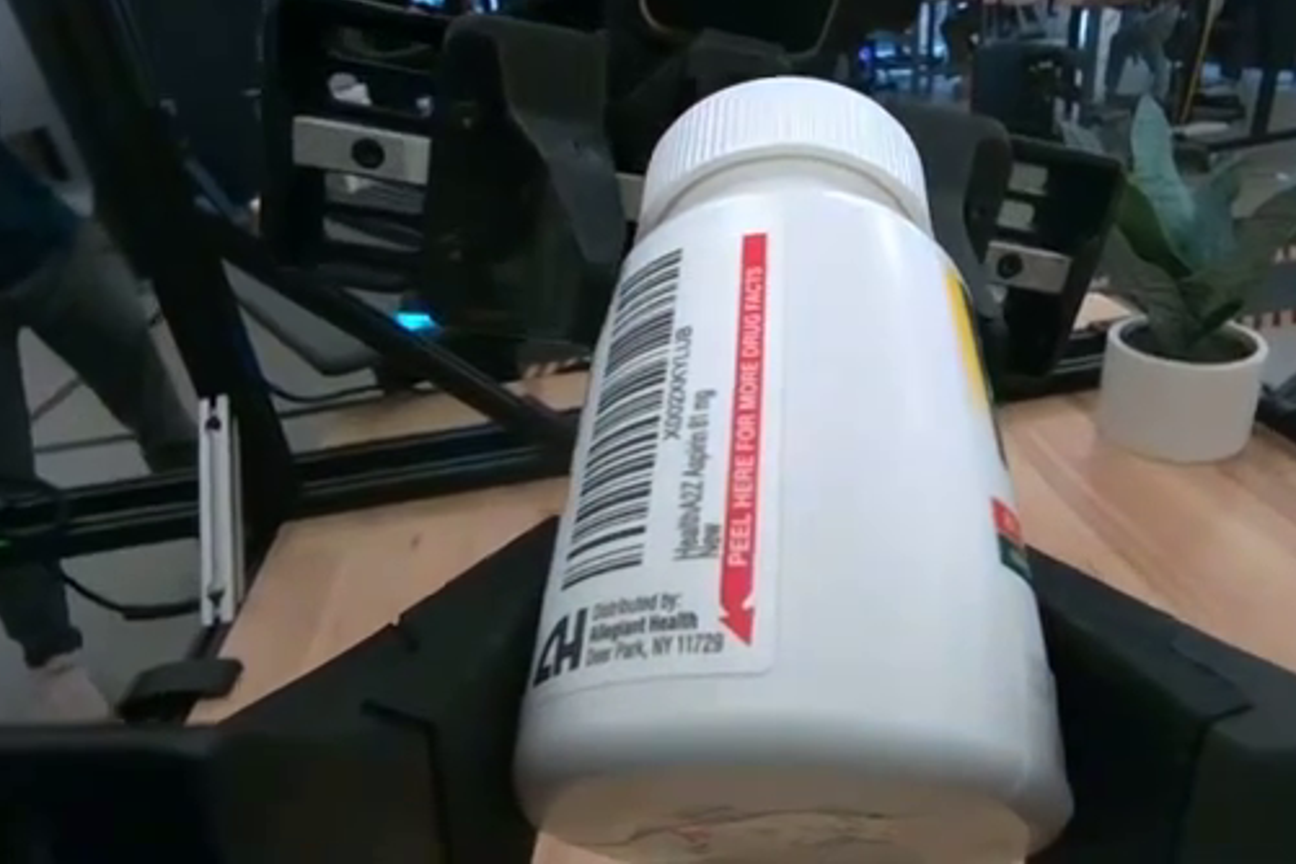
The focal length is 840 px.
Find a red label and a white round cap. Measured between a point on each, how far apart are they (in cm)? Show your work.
Red label: at (754, 257), depth ≈ 9.1 cm
White round cap: at (777, 117), depth ≈ 10.8 cm
Offset across the image ≈ 2.2 cm
Depth offset = 10.8 − 9.1 = 1.7 cm
Total distance = √(offset across the image² + depth offset²) = √(2.2² + 1.7²) = 2.8 cm
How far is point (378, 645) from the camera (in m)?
0.069
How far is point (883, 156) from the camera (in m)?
0.108
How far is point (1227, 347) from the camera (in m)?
0.575
